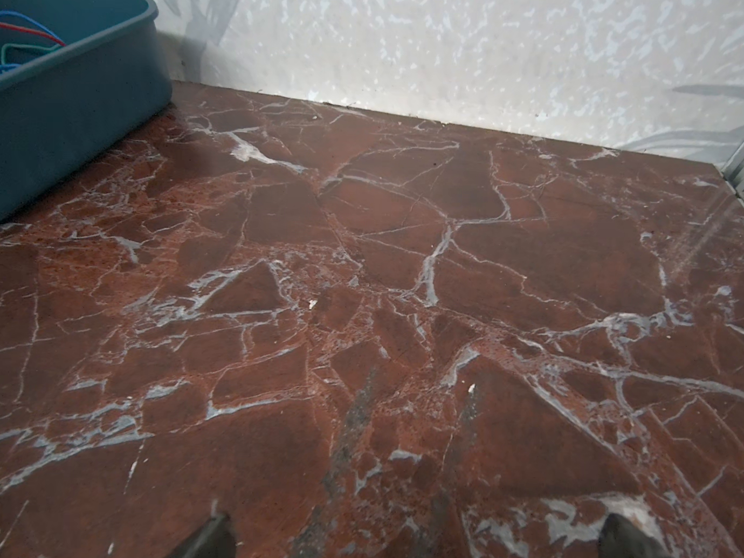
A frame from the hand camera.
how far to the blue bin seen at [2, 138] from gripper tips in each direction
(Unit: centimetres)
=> left: 23.1 centimeters; up: 8.2 centimeters; forward: 17.1 centimeters
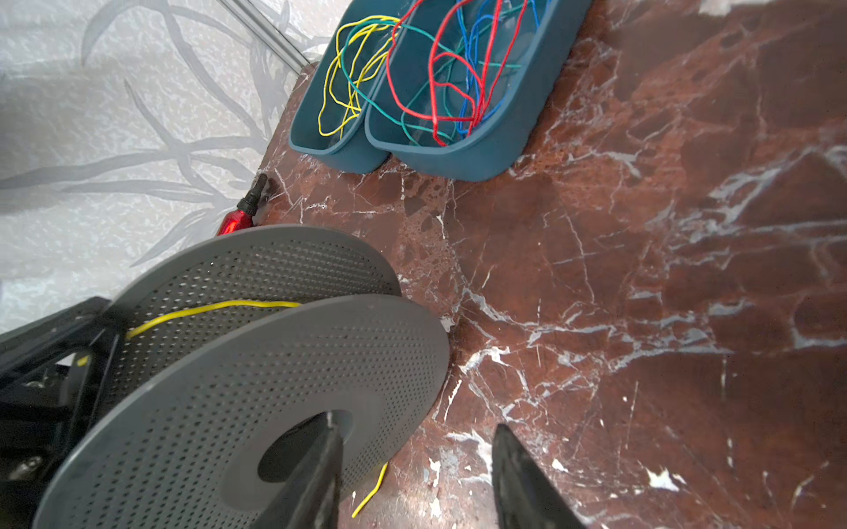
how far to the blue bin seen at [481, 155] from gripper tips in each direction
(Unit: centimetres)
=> right: 5.6 centimeters; up: 5.5 centimeters; forward: 18.1 centimeters
